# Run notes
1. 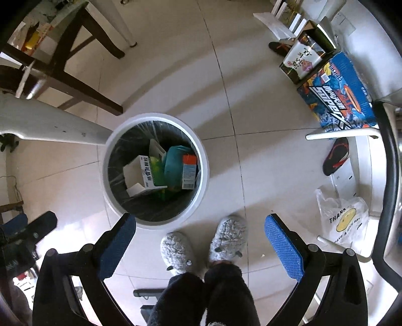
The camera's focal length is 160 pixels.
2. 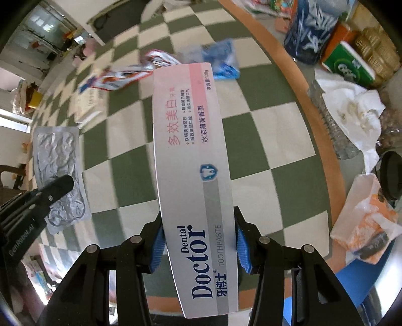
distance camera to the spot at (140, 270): 61 millimetres.
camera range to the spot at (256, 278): 165 millimetres.
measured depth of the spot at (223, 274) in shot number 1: 388 millimetres.
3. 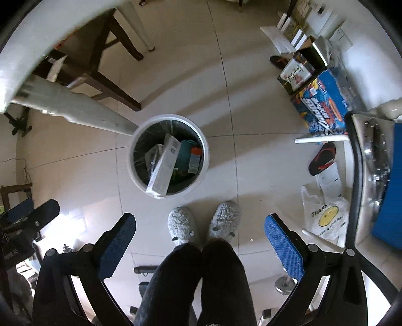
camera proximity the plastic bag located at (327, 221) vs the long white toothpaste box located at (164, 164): The long white toothpaste box.
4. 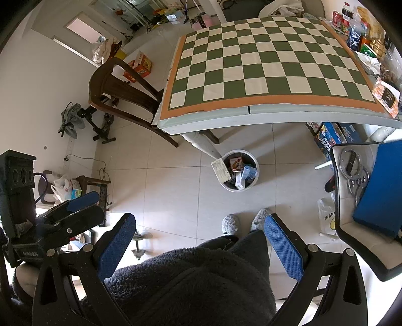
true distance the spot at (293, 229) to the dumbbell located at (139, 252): 1381 millimetres.
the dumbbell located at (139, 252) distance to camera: 1300 millimetres.
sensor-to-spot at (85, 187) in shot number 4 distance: 1407 millimetres.
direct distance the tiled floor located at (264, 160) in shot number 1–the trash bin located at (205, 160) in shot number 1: 341 millimetres.
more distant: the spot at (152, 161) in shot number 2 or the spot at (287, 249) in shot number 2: The spot at (152, 161) in shot number 2.
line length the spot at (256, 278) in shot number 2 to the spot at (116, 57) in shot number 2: 504 millimetres.
